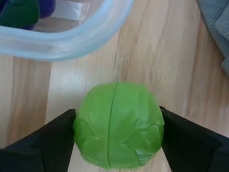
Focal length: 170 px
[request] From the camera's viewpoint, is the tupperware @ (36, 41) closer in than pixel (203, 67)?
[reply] yep
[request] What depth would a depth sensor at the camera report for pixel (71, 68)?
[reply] 11.3 cm
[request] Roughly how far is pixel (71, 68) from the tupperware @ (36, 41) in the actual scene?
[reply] 7.2 cm
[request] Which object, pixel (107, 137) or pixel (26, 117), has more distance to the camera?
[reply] pixel (26, 117)
